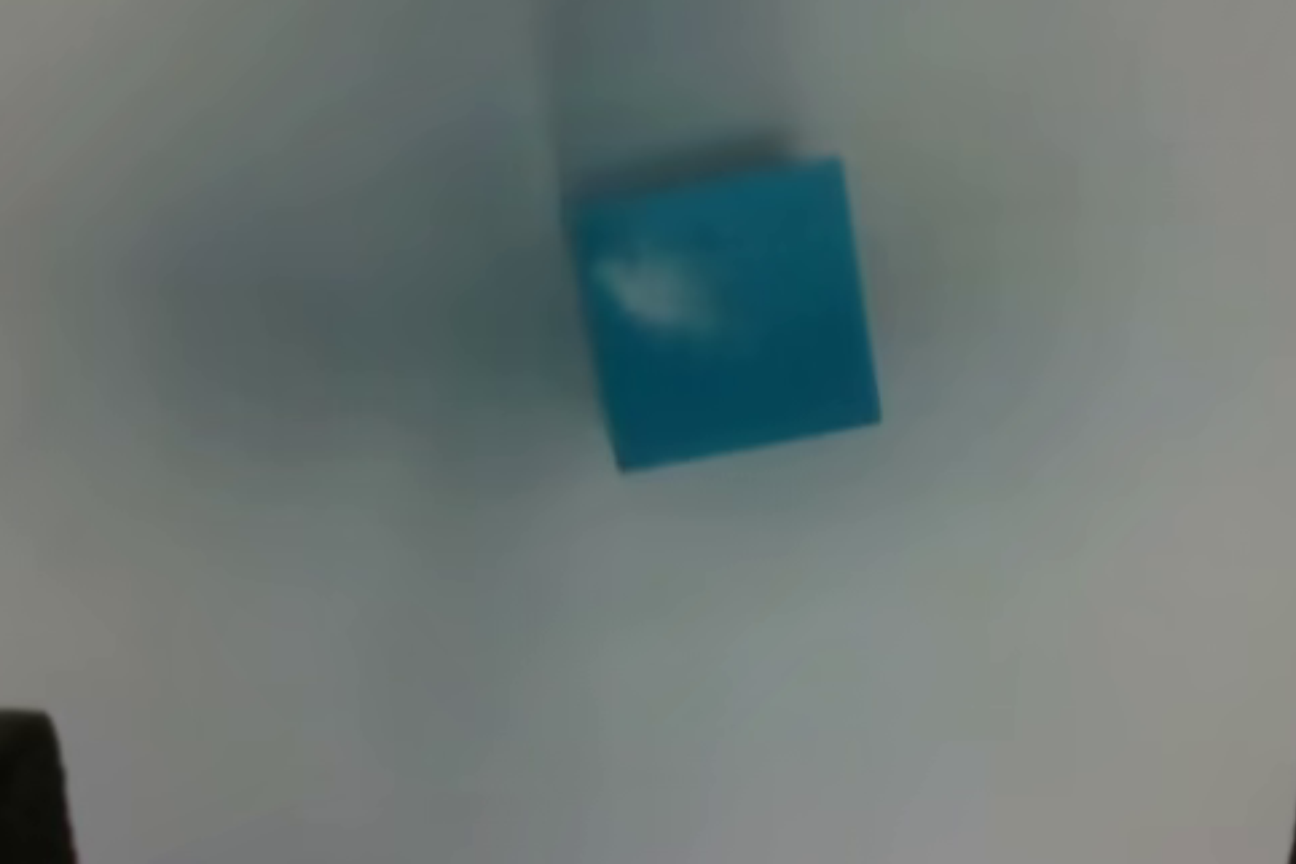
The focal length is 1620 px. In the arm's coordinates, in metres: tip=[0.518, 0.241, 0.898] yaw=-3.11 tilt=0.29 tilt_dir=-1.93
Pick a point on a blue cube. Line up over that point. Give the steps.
Blue cube: at (728, 315)
Going straight down, the gripper lands at: (581, 431)
Gap right in the image ≈ 0.021 m
Gap up in the image ≈ 0.021 m
Image right, in the arm's axes = (cos(yaw), sin(yaw)) = (cos(-3.11), sin(-3.11)) = (-1.000, -0.032)
Image up, in the arm's axes = (-sin(yaw), cos(yaw)) = (0.032, -1.000)
Move = gap right × image right + gap up × image up = 0.021 × (-1.000, -0.032) + 0.021 × (0.032, -1.000) = (-0.020, -0.022) m
Target = tip + move = (0.518, 0.241) + (-0.020, -0.022) = (0.498, 0.219) m
Distance to move = √((-0.020)² + (-0.022)²) = 0.030 m
Lined up before the move (within 0.02 m)? 0.030 ≥ 0.02, so no
